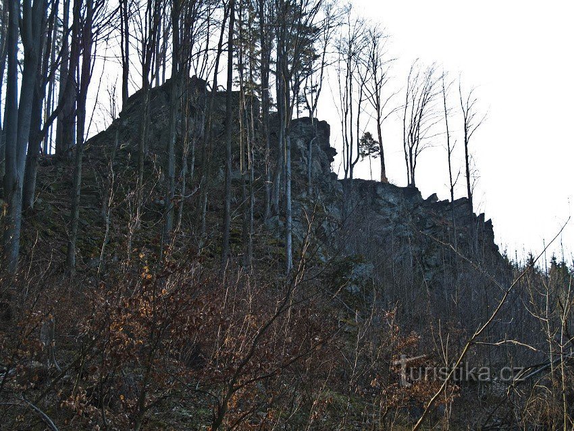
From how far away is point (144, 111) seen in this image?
12.3 m

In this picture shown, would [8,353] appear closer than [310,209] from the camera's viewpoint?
Yes

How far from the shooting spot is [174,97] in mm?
12242

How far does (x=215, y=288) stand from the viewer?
7.32m

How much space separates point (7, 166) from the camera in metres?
7.79

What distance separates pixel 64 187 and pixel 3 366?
11394 millimetres

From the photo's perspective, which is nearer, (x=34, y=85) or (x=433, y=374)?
(x=433, y=374)

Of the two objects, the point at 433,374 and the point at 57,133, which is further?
the point at 57,133

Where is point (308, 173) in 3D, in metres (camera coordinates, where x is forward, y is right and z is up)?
(21.88, 0.98, 1.88)

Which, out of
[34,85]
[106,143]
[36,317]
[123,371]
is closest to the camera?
[36,317]

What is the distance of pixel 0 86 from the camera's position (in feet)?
51.0

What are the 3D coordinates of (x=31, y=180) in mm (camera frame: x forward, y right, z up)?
(10570, -5507, 749)

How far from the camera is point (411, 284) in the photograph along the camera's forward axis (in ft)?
45.9

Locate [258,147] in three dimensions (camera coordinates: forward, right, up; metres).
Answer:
(18.39, -1.05, 2.54)

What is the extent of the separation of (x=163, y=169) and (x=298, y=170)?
747 centimetres

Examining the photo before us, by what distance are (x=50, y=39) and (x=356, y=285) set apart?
9.60 m

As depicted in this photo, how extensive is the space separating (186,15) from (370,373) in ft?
28.6

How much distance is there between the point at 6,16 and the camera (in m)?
15.6

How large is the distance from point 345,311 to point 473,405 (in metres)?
4.94

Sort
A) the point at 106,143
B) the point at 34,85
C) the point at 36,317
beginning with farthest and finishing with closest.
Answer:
1. the point at 106,143
2. the point at 34,85
3. the point at 36,317

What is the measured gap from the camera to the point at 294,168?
22.2m

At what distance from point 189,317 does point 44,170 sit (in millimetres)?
14265

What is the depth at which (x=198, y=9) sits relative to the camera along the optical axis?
11703 mm
